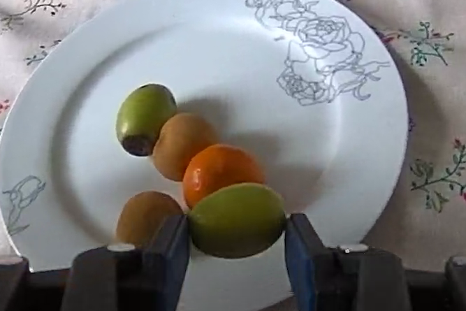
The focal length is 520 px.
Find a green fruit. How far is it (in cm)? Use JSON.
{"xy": [239, 220], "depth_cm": 13.6}
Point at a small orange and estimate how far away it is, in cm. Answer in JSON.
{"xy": [219, 167], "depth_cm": 20.1}
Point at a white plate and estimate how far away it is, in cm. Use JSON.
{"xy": [293, 78], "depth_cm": 26.3}
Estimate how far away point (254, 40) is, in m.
0.28
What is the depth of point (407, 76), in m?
0.25
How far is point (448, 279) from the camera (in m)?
0.08
